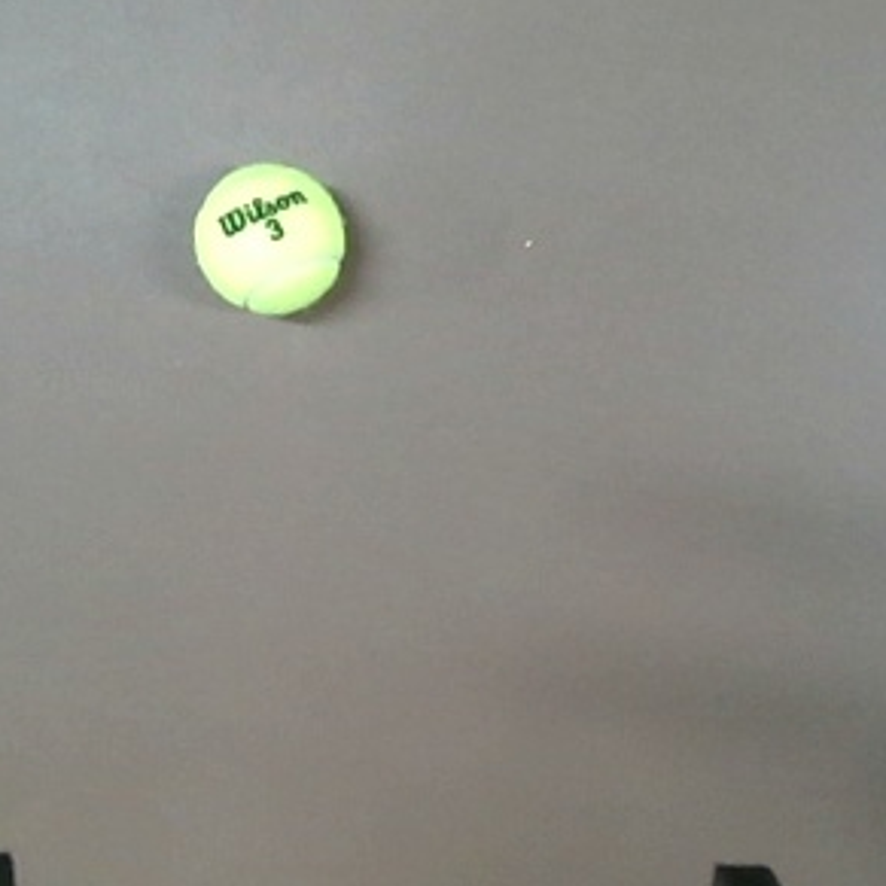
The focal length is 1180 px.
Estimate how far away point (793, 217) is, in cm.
57.7
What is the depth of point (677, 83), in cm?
56.8
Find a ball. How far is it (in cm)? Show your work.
Position in the image: (269, 235)
Opposite edges: (270, 165), (270, 315)
Apparent span = 315 - 165 = 150 px
Actual span ≈ 6.7 cm
Depth = focal length * actual span / apparent span = 1180 * 6.7 / 150 = 52.7 cm
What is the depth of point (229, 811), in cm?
62.9
